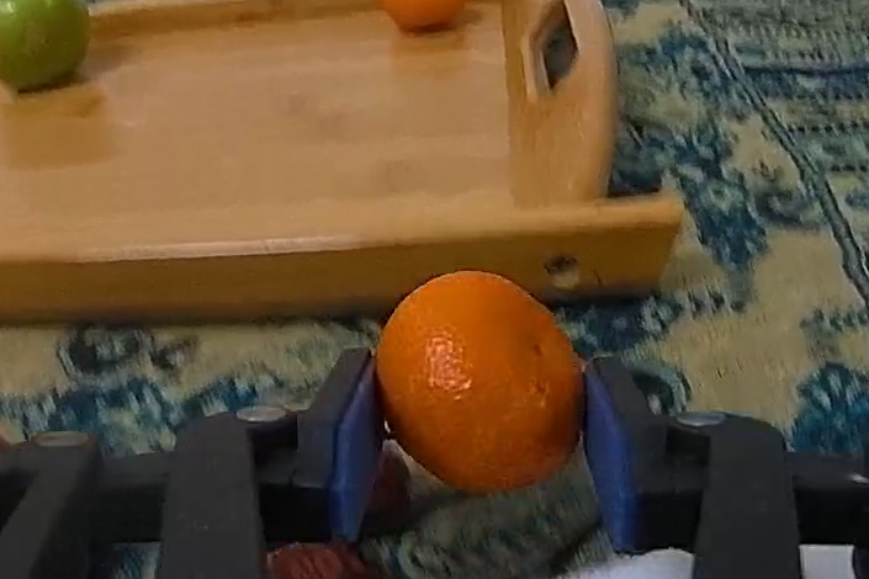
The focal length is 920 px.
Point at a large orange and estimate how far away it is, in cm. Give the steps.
Position in the image: (477, 370)
Edge pixels: (478, 272), (478, 490)
Size in pixels = 490 - 272 = 218 px
Actual size: about 3.4 cm
Depth = focal length * actual size / size in pixels = 920 * 3.4 / 218 = 14.3 cm
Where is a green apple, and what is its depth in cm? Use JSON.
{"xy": [32, 14], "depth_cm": 38.5}
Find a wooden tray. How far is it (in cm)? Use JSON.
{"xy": [244, 153], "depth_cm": 32.3}
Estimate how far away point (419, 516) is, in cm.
18.7
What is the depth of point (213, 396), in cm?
22.3
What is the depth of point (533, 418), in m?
0.13
